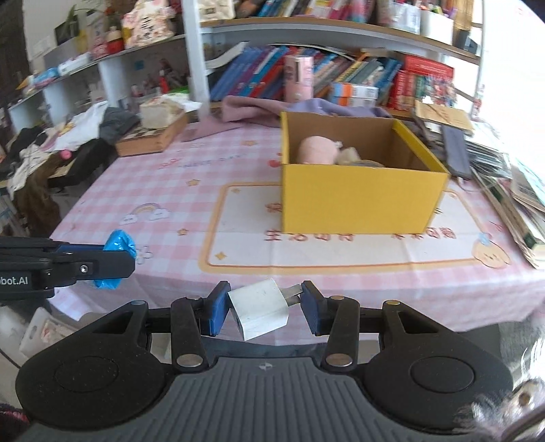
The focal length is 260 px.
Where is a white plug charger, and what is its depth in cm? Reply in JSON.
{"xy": [257, 307], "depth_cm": 12.4}
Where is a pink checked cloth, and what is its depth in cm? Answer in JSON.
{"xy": [163, 183], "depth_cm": 50.7}
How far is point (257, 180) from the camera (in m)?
0.494
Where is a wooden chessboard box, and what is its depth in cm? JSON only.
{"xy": [149, 139], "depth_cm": 59.8}
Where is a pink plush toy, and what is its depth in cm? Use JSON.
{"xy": [316, 149], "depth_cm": 43.5}
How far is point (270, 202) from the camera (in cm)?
44.1
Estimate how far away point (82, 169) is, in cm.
62.0
